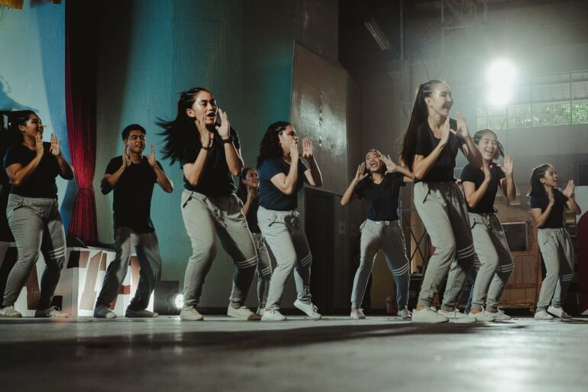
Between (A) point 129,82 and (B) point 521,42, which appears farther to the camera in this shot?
(B) point 521,42

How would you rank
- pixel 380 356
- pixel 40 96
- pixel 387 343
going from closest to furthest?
pixel 380 356, pixel 387 343, pixel 40 96

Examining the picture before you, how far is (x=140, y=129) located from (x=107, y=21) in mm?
5521

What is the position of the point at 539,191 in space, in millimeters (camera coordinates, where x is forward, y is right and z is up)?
(7637, 2699, 50)

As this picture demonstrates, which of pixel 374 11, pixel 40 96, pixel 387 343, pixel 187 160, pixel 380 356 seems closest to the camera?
pixel 380 356

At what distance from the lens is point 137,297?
18.3 feet

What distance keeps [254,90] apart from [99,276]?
149 inches

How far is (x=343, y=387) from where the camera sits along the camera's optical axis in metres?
1.18

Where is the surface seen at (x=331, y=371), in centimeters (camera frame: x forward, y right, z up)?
(140, 8, -36)

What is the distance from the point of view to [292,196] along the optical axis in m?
5.68

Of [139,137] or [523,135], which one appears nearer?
[139,137]

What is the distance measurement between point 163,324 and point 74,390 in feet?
9.83

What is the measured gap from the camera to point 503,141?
16922mm

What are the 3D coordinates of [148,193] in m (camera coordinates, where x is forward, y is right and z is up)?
(5.67, -1.19, 0.02)

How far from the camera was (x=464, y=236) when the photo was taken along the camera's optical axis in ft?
16.4

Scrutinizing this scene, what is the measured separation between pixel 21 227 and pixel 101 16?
605 cm

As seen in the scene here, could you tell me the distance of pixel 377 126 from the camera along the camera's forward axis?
56.6ft

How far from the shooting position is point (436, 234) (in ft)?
16.1

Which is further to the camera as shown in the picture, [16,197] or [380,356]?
[16,197]

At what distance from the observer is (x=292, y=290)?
10609 mm

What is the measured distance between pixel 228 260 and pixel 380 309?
516 cm

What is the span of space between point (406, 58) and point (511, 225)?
5.74m

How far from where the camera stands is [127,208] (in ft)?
18.3
